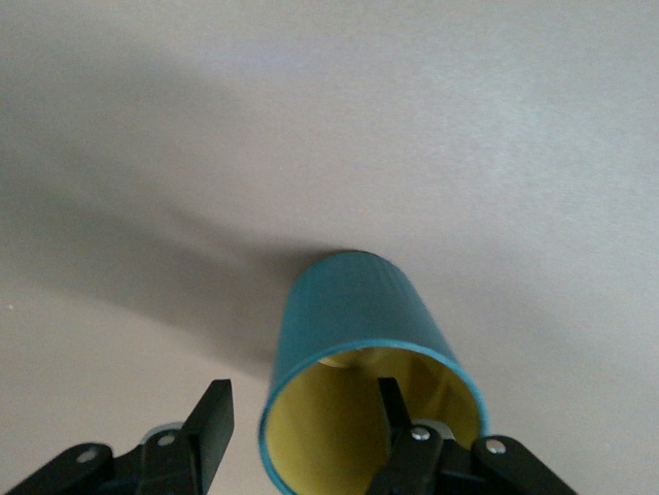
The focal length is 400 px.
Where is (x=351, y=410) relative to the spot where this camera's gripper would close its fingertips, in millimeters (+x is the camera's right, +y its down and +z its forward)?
(21, 21, 34)

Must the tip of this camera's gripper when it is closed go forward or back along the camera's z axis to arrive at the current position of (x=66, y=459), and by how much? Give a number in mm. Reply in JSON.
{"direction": "back", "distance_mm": 62}

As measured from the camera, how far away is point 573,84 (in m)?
0.194

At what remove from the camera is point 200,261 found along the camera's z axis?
218mm

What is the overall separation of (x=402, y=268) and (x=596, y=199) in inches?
4.37

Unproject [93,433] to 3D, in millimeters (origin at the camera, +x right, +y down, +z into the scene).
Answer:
(-154, 119, 254)

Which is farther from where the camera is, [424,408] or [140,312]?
[140,312]

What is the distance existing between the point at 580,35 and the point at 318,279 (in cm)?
17.0

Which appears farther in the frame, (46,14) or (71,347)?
(71,347)

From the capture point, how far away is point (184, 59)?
0.609ft

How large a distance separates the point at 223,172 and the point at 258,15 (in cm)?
7.4

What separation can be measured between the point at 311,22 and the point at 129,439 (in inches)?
10.59

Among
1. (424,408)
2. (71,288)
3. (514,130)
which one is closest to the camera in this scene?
(424,408)

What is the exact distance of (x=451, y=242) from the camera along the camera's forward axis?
0.716 feet

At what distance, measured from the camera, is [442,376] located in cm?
16.9

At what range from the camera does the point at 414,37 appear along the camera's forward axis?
0.607 feet

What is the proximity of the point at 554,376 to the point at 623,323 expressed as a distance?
52 mm

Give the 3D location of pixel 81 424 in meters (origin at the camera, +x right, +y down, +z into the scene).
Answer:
(-0.159, 0.111, 0.251)

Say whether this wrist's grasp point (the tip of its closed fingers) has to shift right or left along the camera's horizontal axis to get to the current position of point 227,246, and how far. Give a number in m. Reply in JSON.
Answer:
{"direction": "left", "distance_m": 0.046}

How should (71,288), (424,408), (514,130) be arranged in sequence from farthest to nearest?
(71,288)
(514,130)
(424,408)

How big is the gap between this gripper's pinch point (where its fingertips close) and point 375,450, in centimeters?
4.2

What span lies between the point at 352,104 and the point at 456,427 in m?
0.150

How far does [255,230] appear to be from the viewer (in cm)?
21.3

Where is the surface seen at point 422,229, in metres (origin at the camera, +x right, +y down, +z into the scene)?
(0.049, -0.011, 0.215)

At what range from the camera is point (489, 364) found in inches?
9.62

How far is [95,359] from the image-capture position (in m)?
0.236

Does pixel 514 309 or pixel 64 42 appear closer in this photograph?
pixel 64 42
